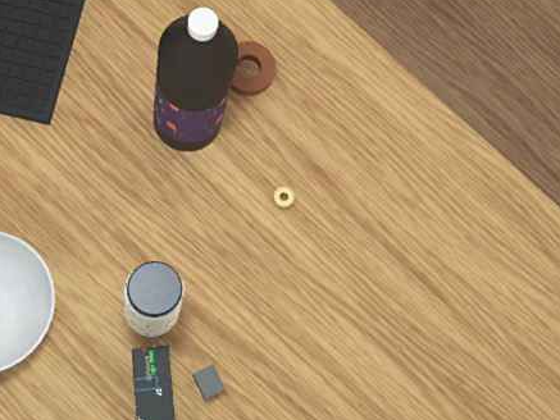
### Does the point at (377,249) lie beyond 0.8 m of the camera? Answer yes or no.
yes

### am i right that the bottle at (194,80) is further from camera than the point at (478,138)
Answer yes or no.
no

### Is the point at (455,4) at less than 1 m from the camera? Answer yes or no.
no

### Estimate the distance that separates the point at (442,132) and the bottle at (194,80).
0.42 m

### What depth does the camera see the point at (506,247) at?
1.45 m

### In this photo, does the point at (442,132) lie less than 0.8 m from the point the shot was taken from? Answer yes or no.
no

